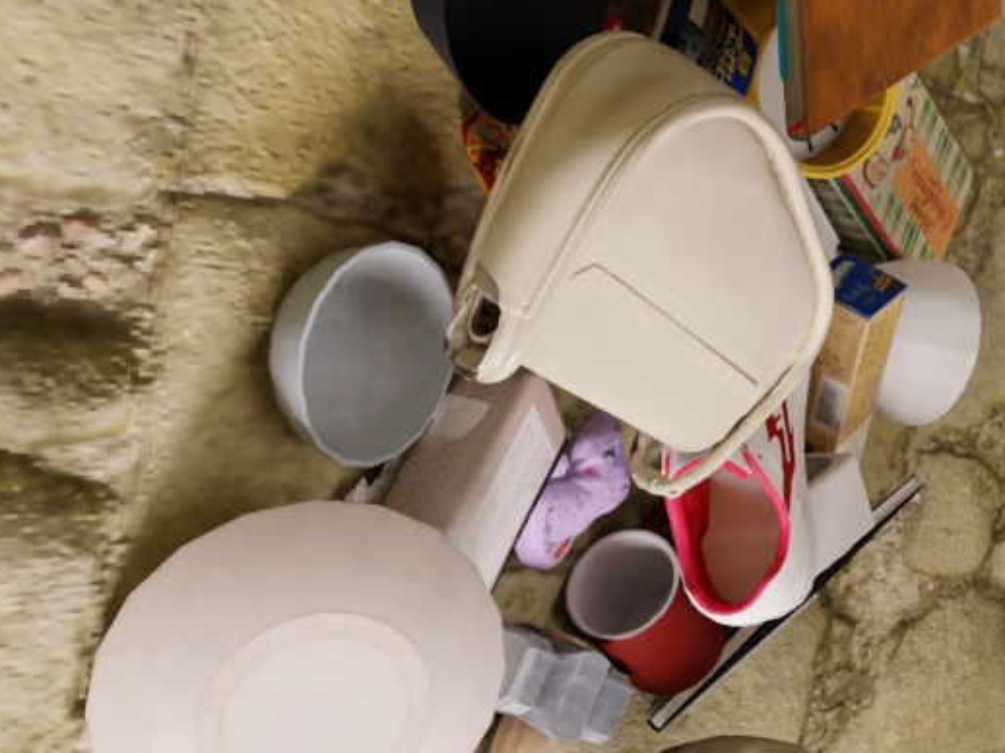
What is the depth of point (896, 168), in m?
1.21
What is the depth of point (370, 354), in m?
0.81
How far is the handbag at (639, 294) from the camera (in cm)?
89.1
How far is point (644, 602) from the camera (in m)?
1.05
